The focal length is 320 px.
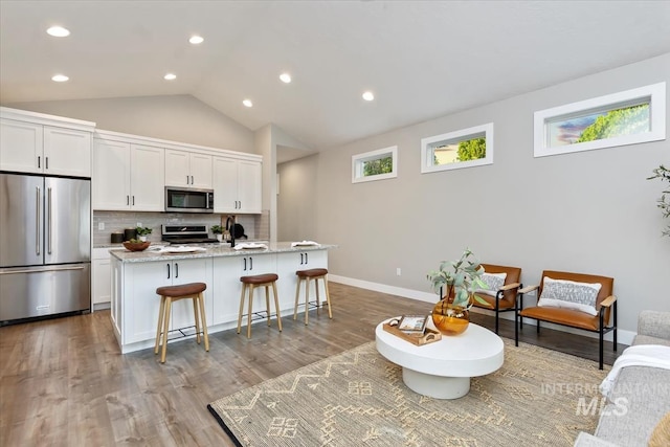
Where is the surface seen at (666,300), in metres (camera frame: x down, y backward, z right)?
(0.76, -3.17, 3.26)

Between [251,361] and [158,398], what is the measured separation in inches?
31.7

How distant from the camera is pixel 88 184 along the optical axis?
15.0 feet

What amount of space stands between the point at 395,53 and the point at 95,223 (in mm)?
5138

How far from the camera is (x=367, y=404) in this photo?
2230mm

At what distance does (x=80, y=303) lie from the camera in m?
4.45

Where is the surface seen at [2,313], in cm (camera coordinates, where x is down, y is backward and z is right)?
(110, -394, -407)

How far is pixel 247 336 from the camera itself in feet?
11.7

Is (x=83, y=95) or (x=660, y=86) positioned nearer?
(x=660, y=86)

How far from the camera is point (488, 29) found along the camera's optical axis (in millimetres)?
3332

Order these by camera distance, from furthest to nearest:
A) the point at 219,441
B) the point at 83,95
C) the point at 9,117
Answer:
1. the point at 83,95
2. the point at 9,117
3. the point at 219,441

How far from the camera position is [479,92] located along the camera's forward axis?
4277 mm

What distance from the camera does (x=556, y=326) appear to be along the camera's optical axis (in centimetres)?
393

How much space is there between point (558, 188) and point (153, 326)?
188 inches

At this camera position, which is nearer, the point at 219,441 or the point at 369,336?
the point at 219,441

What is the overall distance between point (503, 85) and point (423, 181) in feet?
5.72

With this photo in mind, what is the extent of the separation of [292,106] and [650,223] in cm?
515

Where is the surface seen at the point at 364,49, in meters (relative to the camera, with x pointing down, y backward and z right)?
(-2.18, -4.04, 0.37)

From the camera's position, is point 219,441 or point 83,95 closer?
point 219,441

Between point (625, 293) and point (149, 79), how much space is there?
6.87 meters

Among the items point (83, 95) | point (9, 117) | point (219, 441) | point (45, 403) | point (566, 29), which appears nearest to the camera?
point (219, 441)

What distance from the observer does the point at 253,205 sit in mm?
6648

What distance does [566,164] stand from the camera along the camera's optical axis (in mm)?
3771
